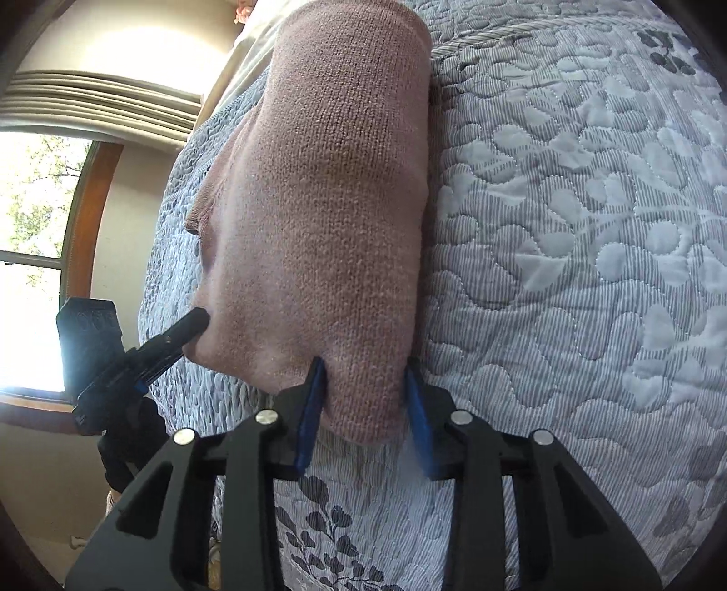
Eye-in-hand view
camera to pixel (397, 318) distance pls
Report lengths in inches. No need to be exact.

5

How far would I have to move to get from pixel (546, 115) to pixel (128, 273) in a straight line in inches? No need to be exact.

58

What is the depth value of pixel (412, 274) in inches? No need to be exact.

5

